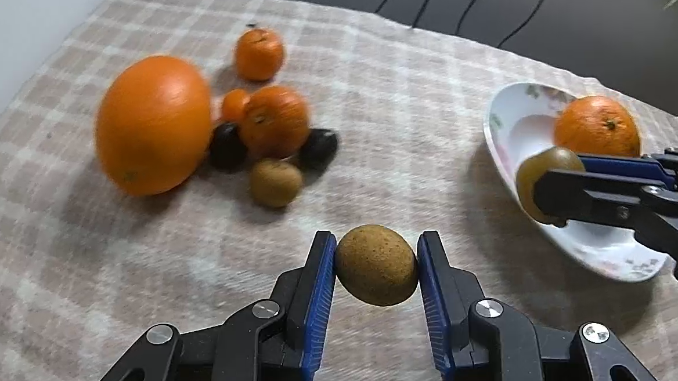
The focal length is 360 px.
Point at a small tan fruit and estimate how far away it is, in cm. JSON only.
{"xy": [376, 265], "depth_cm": 9.7}
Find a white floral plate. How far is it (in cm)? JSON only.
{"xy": [521, 116], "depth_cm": 25.7}
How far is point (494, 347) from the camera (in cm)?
6.5
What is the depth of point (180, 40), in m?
0.249
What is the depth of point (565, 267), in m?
0.193
